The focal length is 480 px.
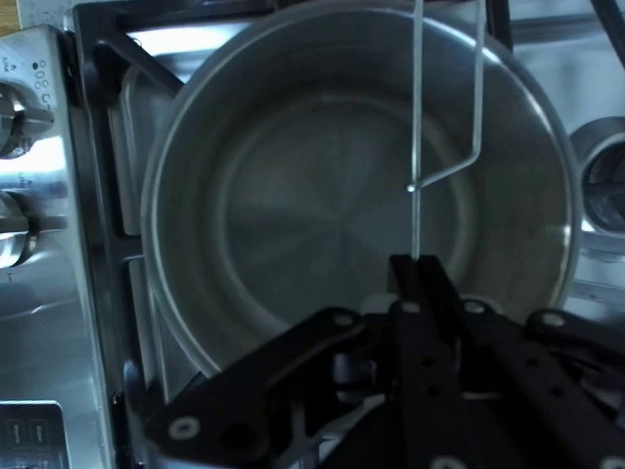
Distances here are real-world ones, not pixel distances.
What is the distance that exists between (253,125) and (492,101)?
0.422 ft

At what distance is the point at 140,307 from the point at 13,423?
12.0cm

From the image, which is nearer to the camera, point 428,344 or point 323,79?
point 428,344

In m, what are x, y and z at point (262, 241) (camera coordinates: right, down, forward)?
(-0.030, 0.005, 0.288)

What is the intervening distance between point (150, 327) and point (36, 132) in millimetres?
141

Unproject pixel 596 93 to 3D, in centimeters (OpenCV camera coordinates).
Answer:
(21.0, -10.4, 34.9)

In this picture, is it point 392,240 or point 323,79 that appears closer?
point 323,79

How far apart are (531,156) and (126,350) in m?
0.250

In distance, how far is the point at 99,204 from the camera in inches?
11.74

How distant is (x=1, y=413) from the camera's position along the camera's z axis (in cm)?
32.2

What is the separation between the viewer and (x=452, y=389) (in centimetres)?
8.9

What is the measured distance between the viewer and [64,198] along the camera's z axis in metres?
0.302

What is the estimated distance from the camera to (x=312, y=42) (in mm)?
212

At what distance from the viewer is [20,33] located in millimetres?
302

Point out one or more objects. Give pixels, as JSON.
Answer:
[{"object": "bent strand", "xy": [480, 84]}, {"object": "coffee whisk", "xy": [417, 124]}]

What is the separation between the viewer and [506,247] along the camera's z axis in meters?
0.243

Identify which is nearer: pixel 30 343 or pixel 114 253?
pixel 114 253

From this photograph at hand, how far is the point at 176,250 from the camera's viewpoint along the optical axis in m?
0.203
